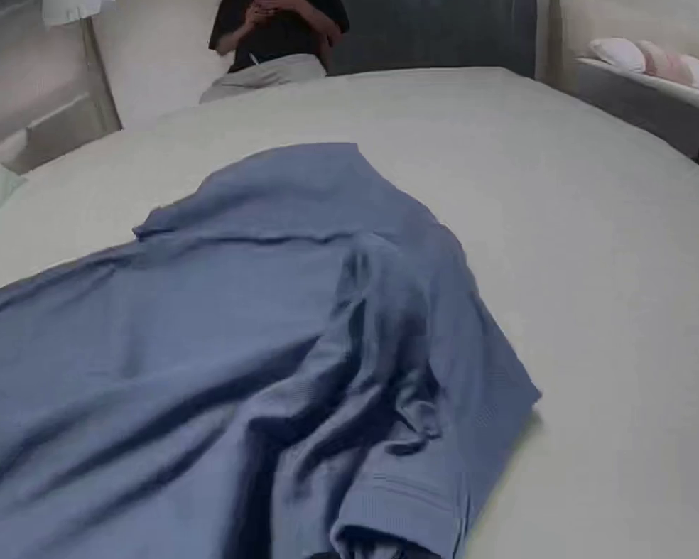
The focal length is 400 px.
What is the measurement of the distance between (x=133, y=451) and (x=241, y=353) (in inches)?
2.56

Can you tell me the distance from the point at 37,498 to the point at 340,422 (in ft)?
0.494

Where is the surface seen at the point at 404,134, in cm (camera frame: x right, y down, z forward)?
(6.4, -18.1, 48.4)

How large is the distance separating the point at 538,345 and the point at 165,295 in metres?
0.209

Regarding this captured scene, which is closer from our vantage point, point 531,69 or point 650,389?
point 650,389

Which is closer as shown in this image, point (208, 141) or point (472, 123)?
point (472, 123)

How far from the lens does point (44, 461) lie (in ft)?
0.479

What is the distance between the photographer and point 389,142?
18.09 inches

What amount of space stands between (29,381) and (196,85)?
8.802ft

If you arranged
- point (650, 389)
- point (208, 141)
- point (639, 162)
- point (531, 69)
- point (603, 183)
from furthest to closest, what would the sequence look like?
point (531, 69) → point (208, 141) → point (639, 162) → point (603, 183) → point (650, 389)

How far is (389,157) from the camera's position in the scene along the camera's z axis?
1.356 feet

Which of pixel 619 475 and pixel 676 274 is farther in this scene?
pixel 676 274

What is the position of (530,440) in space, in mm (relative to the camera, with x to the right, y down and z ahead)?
(67, 57, 130)

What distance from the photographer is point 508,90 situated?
752 mm

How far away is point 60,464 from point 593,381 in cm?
25.0

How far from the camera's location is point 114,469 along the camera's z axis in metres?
0.141

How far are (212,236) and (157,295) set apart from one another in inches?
2.19

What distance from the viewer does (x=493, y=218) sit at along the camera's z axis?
286mm

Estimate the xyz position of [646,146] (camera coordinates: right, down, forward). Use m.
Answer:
(0.397, -0.213, 0.454)

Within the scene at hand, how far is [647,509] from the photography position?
104mm

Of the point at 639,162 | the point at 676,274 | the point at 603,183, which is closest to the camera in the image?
the point at 676,274

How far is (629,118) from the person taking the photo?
1.654 m

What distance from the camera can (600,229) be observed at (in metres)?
0.265
